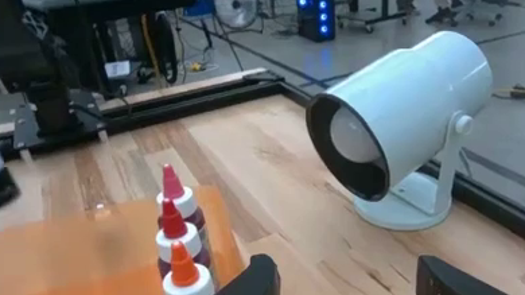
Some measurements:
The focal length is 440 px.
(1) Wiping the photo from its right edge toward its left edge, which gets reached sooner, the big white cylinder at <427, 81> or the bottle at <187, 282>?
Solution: the big white cylinder
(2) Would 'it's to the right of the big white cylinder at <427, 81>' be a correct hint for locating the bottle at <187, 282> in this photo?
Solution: no
